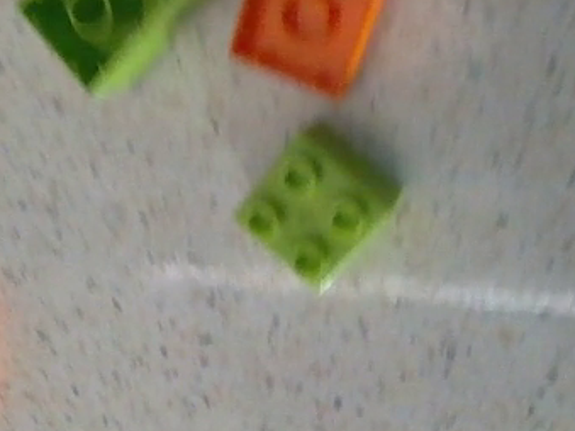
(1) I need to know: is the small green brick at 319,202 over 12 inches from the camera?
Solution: no
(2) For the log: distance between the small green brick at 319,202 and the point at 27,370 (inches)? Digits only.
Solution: 5.9
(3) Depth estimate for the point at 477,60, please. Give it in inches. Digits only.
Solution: 6.5
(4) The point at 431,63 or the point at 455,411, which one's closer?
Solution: point at 431,63
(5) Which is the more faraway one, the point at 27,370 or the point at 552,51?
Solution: point at 27,370
